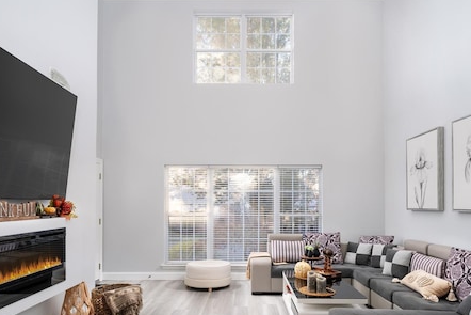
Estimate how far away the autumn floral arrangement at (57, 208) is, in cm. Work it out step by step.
Edge pixels: (41, 211), (77, 215)
Real size ~ 35.0 cm
Size in pixels = sqrt((77 - 41)**2 + (215 - 211)**2) = 36 px
Focal length ~ 340 px
Depth = focal length * real size / size in pixels = 340 * 35.0 / 36 = 330.6 cm
